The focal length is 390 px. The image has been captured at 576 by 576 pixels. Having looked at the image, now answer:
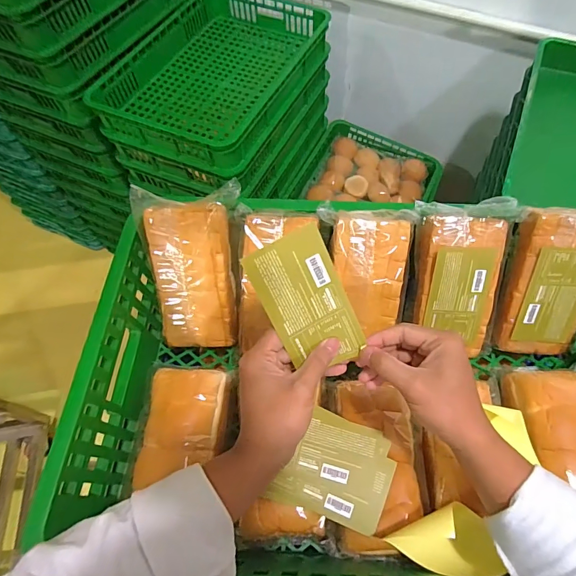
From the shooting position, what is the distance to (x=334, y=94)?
152.6 cm

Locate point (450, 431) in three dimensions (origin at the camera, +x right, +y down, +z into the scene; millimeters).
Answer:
(132, 116, 303)

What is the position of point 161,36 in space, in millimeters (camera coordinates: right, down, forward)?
(-342, -688, 1135)

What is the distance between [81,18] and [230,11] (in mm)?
479

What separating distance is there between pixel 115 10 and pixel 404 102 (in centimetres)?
96.7

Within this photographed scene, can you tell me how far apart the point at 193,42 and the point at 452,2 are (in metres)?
0.770

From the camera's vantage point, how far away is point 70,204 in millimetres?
1611

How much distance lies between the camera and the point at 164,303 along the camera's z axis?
1.678 feet

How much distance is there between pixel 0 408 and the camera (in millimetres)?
1241

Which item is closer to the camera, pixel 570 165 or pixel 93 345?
pixel 93 345

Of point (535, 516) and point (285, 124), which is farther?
point (285, 124)

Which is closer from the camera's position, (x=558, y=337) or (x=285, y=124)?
(x=558, y=337)

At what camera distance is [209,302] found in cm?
51.3

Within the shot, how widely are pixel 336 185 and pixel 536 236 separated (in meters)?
0.958

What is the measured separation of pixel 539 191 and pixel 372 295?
34.78 inches

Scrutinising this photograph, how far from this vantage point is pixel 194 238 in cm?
47.8

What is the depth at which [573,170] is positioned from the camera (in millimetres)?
989

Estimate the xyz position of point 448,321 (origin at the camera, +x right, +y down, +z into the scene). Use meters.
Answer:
(0.203, 0.044, 0.479)

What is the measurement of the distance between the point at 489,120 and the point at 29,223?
6.410ft

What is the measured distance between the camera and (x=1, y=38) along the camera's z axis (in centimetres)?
95.7

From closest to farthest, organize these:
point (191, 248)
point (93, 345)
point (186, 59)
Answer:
point (93, 345), point (191, 248), point (186, 59)

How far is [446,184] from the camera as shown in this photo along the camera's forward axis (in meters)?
1.560

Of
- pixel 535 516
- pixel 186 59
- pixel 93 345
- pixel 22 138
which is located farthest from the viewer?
pixel 22 138
